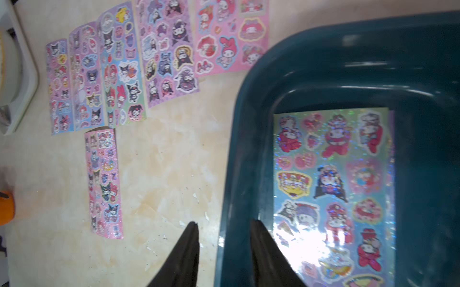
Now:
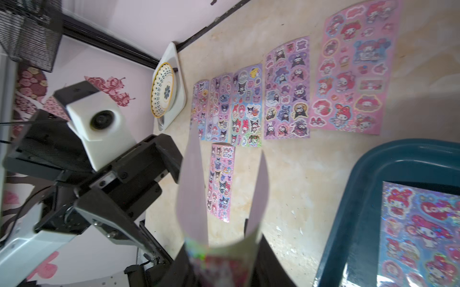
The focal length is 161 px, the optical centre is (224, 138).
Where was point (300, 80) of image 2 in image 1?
[177, 14]
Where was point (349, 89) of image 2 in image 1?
[230, 15]
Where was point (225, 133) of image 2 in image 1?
[99, 112]
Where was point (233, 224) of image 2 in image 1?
[129, 238]
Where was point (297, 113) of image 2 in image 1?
[180, 61]
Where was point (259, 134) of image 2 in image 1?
[142, 102]
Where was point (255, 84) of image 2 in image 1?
[126, 31]
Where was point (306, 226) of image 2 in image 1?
[211, 208]
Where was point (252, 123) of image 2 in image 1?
[130, 88]
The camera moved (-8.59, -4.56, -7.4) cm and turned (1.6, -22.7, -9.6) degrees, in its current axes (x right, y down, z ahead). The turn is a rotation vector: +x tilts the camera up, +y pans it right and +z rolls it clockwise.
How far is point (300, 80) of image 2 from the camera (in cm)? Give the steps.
Match in image 1: (177, 14)
Lens distortion: small, but non-square pixels can throw off triangulation
Depth by eye ~ 28.5 cm
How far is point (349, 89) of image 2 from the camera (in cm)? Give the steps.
Match in image 1: (230, 15)
Lens distortion: small, but non-square pixels can throw off triangulation
Depth by eye ~ 23.2 cm
